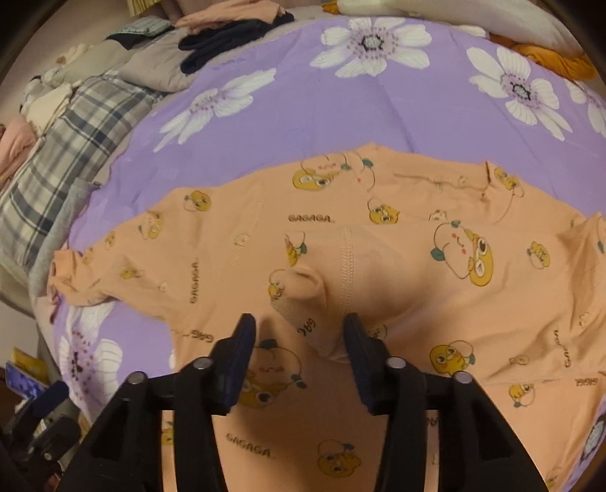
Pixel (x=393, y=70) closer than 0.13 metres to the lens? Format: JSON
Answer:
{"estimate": false}
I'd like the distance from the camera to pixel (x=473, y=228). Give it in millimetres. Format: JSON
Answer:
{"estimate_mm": 124}
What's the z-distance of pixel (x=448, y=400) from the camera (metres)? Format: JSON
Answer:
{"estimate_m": 0.061}
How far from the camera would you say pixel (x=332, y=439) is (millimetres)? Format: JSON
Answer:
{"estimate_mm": 99}
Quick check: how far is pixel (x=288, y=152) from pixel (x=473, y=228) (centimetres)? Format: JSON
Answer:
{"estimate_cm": 17.9}
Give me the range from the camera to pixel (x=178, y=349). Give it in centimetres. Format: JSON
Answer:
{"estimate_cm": 14.2}
